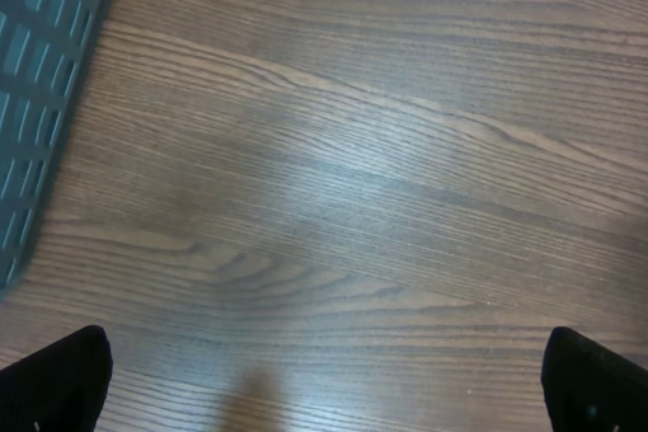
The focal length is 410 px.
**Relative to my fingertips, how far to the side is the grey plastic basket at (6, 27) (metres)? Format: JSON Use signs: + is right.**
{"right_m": -0.154}

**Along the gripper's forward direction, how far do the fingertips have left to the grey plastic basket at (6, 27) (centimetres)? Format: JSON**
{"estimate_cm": 14.8}

